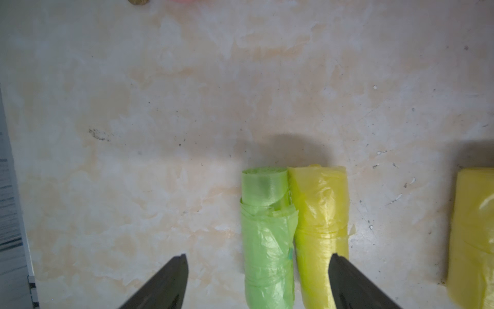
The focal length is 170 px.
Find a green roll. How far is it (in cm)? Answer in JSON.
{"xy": [270, 216], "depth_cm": 15.0}
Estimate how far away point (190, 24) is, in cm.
18.0
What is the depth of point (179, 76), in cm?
18.7
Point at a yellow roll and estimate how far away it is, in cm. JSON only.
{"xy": [318, 185], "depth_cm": 14.8}
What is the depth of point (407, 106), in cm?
17.8
